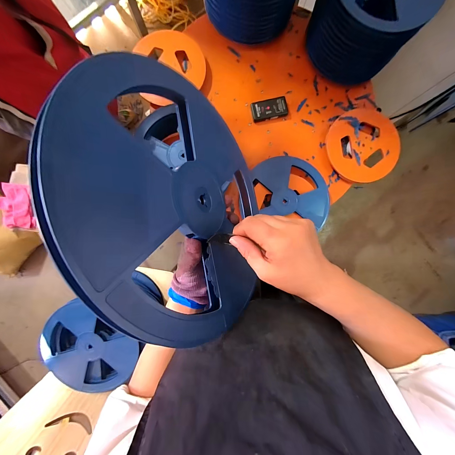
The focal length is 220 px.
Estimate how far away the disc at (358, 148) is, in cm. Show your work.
Edge pixels: (325, 145), (400, 145)
Actual size: about 28.4 cm
Size in pixels = 400 - 325 = 75 px
Distance = focal length * actual size / size in pixels = 220 * 28.4 / 75 = 83.3 cm
